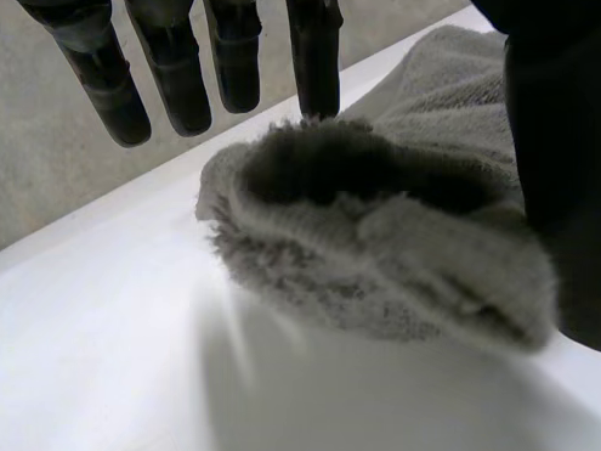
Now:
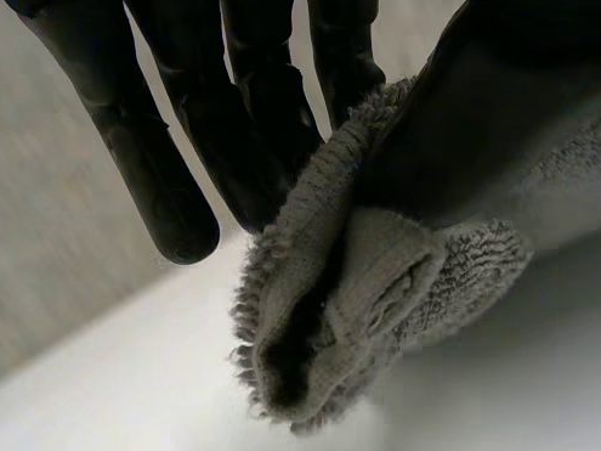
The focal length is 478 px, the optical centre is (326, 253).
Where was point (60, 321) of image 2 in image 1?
[69, 192]
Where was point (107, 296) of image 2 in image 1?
[113, 172]
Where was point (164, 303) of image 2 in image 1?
[160, 182]
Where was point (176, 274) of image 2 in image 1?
[180, 157]
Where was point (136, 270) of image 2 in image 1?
[142, 150]
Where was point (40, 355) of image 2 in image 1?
[52, 222]
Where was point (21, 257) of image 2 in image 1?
[31, 125]
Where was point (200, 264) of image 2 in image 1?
[203, 149]
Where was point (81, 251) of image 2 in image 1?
[89, 125]
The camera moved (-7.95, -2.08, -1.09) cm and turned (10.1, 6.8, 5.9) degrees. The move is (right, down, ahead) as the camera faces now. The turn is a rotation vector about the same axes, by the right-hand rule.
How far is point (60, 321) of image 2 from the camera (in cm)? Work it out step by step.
In image 1: (69, 192)
Lens distortion: small
Corrected for the turn = (69, 192) rotated by (-10.1, -6.8, -5.9) degrees = (-10, 307)
Disparity in x = -10 - 60 = -70 px
Pixels from centre = -10 - 326 = -336 px
Depth = (focal length * move right - pixels from centre * move ahead) / disparity = (478 * (-7.95) - (-336) * (-1.09)) / (-70) = (-3800.1 - 366.24) / (-70) = -4166.34 / (-70) = 59.5 cm
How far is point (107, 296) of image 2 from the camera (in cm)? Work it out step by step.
In image 1: (113, 172)
Lens distortion: small
Corrected for the turn = (113, 172) rotated by (-10.1, -6.8, -5.9) degrees = (40, 281)
Disparity in x = 40 - 107 = -67 px
Pixels from centre = 40 - 326 = -286 px
Depth = (focal length * move right - pixels from centre * move ahead) / disparity = (478 * (-7.95) - (-286) * (-1.09)) / (-67) = (-3800.1 - 311.74) / (-67) = -4111.84 / (-67) = 61.4 cm
